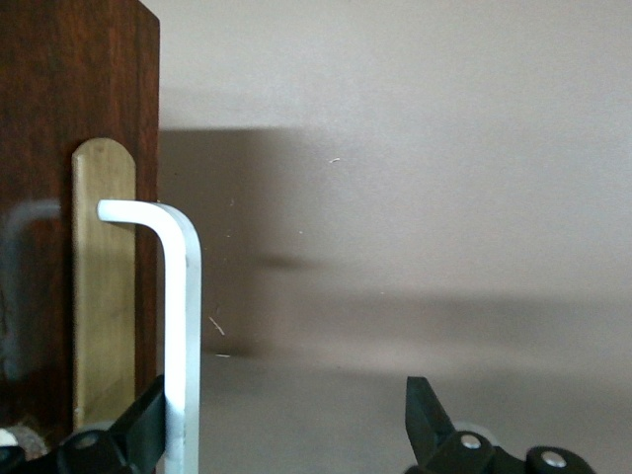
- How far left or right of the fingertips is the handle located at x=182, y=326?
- left 3.6 cm
